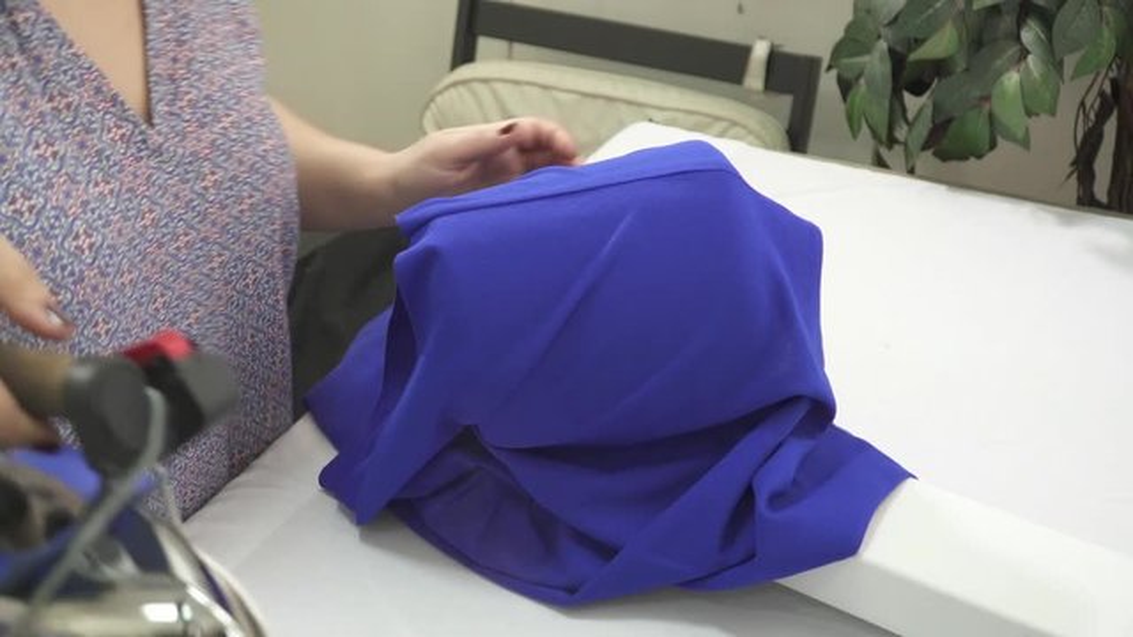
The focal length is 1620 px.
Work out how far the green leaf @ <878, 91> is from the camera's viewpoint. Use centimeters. Looks like 173 cm.
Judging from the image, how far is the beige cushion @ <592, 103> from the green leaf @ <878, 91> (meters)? I get 0.48 m.
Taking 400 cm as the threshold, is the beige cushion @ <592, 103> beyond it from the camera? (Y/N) N.
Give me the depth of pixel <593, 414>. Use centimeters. Roughly 110 cm.
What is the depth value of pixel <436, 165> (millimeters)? 1326 mm or so.
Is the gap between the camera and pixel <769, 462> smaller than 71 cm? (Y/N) N.
